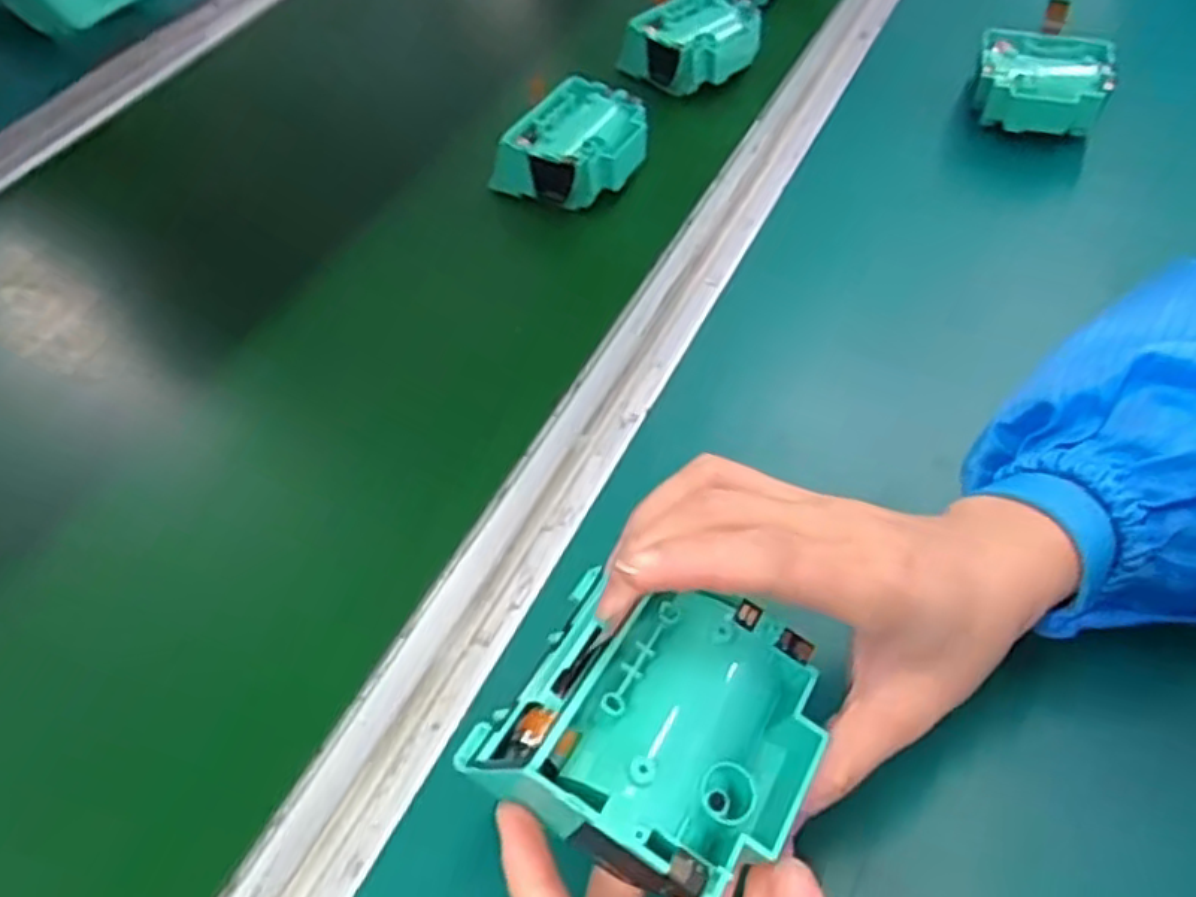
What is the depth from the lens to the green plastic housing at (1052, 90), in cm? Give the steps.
Edge pixels: (972, 81), (1116, 81)
Real span across the view ≈ 8.5 cm
Apparent span = 1116 - 972 = 144 px
Focal length ≈ 910 px
Depth = focal length * real span / apparent span = 910 * 8.5 / 144 = 53.7 cm
